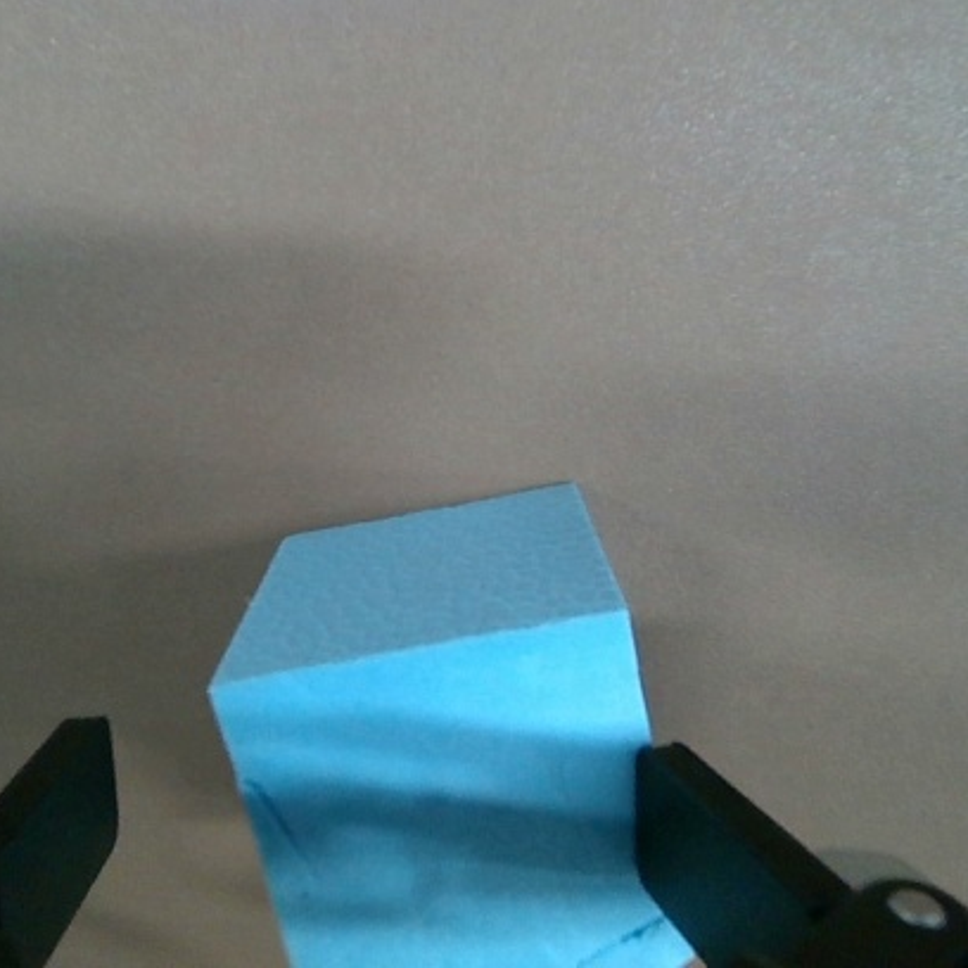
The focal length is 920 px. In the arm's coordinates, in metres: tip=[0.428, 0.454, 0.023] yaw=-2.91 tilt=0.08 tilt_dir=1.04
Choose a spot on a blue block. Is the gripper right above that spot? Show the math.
Blue block: at (442, 753)
Going straight down, the gripper lands at: (386, 736)
Error right in the image ≈ 0.012 m
Error up in the image ≈ 0.015 m
Image right, in the arm's axes = (cos(yaw), sin(yaw)) = (cos(-2.91), sin(-2.91)) = (-0.973, -0.230)
Image up, in the arm's axes = (-sin(yaw), cos(yaw)) = (0.230, -0.973)
Move = error right × image right + error up × image up = 0.012 × (-0.973, -0.230) + 0.015 × (0.230, -0.973) = (-0.008, -0.017) m
Goal = tip + move = (0.428, 0.454) + (-0.008, -0.017) = (0.420, 0.437) m
Distance to move = √((-0.008)² + (-0.017)²) = 0.019 m
Lined up (within 0.02 m)? 0.019 < 0.02, so yes
